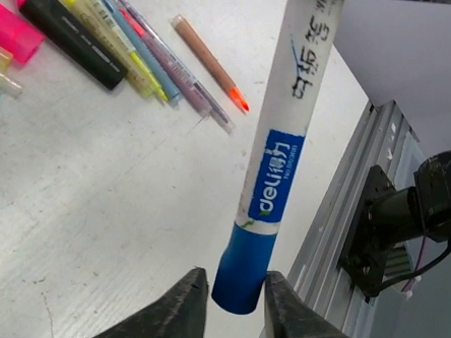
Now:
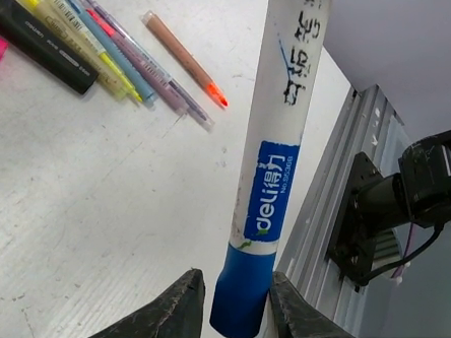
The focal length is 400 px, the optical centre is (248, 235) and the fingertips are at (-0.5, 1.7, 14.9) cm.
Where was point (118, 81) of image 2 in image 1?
[145, 79]
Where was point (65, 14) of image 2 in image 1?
[99, 13]
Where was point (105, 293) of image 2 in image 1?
[122, 284]
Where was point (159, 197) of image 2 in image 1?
[179, 194]
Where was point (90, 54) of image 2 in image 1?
[121, 52]
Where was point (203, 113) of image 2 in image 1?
[225, 115]
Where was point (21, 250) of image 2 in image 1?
[45, 235]
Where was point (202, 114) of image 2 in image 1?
[224, 116]
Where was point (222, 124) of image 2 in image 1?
[243, 128]
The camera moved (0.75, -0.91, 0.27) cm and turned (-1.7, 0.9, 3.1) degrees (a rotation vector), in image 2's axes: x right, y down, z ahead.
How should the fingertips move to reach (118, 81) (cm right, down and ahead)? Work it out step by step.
Match in image 1: (145, 79)
Lens distortion: small, but the point shifts too little to triangulate reliably
Estimated depth ~ 30.5 cm
Right of the camera = (x - centre x) * depth / focal length = (118 - 248) * 30.5 / 400 = -9.9 cm
Down from the camera = (y - centre y) * depth / focal length = (81 - 235) * 30.5 / 400 = -11.7 cm
Offset = (right, down, depth) - fingertips = (-9.9, -11.7, 30.5) - (-0.5, 1.7, 14.9) = (-9.4, -13.4, 15.6) cm
Would the fingertips close on that exact spot? no
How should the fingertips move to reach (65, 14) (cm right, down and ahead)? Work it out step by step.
Match in image 1: (99, 13)
Lens distortion: small
Corrected for the turn = (99, 13) rotated by (1.7, -0.9, -3.1) degrees = (77, 5)
Disparity in x = 77 - 65 = 12 px
Pixels from centre = 77 - 248 = -171 px
Depth = (focal length * move right - pixels from centre * move ahead) / disparity = (400 * 0.75 - (-171) * 0.27) / 12 = (300 - (-46.17)) / 12 = 346.17 / 12 = 28.8 cm
Right of the camera ~ -13.4 cm
Down from the camera ~ -16.1 cm
Offset = (right, down, depth) - fingertips = (-13.4, -16.1, 28.8) - (-0.5, 1.7, 14.9) = (-12.9, -17.8, 13.9) cm
Would the fingertips close on that exact spot? no
